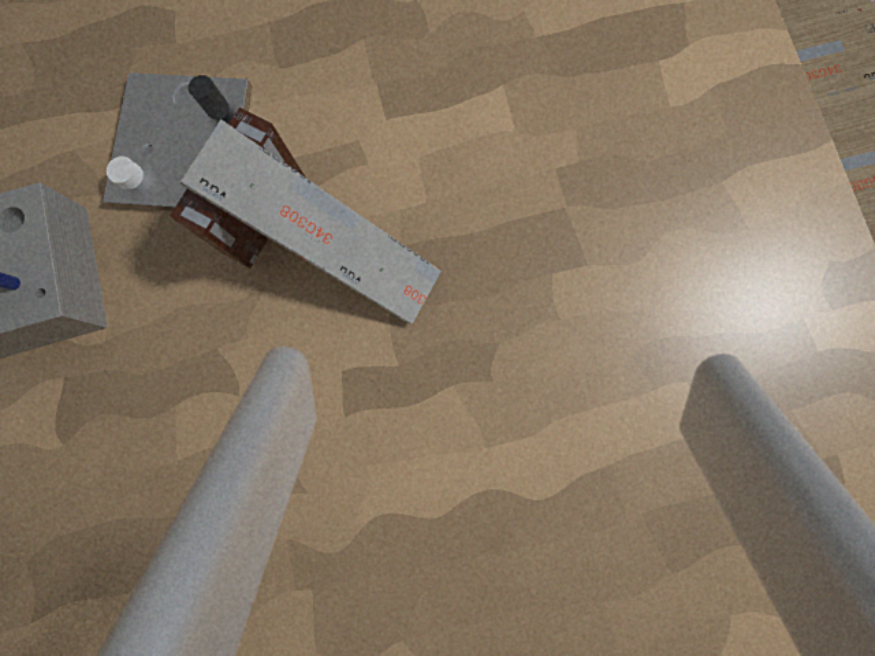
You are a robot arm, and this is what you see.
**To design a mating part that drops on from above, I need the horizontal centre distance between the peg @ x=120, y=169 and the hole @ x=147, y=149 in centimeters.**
3

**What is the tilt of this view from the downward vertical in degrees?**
10

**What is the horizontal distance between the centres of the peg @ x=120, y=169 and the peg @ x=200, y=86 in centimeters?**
11

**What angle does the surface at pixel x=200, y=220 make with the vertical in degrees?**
89

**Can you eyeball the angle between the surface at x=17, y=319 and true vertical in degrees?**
89

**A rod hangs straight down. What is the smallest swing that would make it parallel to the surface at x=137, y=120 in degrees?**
90

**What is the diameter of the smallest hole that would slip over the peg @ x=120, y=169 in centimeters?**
3

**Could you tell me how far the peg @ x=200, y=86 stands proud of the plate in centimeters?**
4

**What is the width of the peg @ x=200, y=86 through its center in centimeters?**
2

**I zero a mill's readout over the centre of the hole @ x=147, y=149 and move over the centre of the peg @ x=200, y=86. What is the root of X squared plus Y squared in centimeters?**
8

